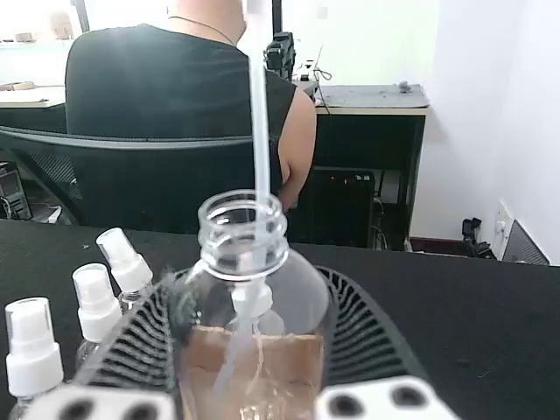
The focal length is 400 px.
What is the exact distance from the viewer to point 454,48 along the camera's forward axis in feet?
5.313

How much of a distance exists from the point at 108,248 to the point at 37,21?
2.543 m

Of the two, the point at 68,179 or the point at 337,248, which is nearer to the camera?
the point at 337,248

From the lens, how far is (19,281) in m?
0.462

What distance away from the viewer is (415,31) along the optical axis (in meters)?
1.839

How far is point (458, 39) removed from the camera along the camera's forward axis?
160.1 centimetres

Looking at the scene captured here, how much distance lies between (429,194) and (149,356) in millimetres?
1933

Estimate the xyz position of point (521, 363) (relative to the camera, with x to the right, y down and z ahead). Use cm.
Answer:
(20.1, 12.8, 32.3)

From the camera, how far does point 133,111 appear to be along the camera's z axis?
2.259 ft

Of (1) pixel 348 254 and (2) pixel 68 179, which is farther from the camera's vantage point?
(2) pixel 68 179

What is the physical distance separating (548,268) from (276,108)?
18.59 inches

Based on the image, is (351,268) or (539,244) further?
(539,244)

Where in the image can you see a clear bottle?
(249, 263)

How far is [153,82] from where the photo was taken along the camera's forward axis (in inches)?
26.92

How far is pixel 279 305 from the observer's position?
0.104 metres

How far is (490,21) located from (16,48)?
2345 millimetres

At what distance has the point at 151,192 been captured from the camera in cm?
70.9

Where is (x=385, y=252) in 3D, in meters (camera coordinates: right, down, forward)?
(0.137, 0.057, 0.489)
